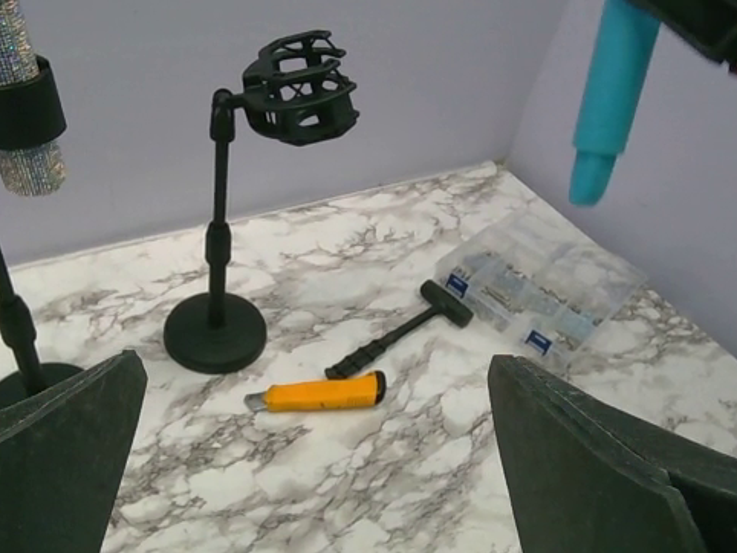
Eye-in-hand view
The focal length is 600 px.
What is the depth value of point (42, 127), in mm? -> The camera sees point (42, 127) at a depth of 353 millimetres.
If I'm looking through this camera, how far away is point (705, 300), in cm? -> Measured from the camera, point (705, 300) is 84.0 centimetres away.
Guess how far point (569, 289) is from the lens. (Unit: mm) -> From the viewpoint of this photo, point (569, 289) is 824 millimetres away.
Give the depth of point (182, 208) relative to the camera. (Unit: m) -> The camera sees point (182, 208) at a depth of 0.755 metres.
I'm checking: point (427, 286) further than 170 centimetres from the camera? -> no
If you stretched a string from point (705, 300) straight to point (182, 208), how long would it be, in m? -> The vector from point (705, 300) to point (182, 208) has a length of 0.717 metres.
